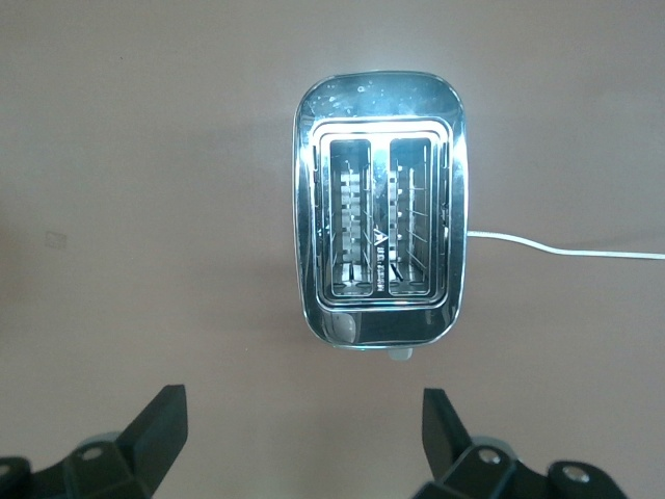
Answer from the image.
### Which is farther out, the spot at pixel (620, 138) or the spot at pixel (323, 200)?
the spot at pixel (620, 138)

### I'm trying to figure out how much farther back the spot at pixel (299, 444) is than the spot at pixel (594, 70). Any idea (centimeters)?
9.0 cm

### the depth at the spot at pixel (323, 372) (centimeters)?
57.6 cm

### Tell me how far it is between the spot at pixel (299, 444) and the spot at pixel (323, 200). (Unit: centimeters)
41.1 cm

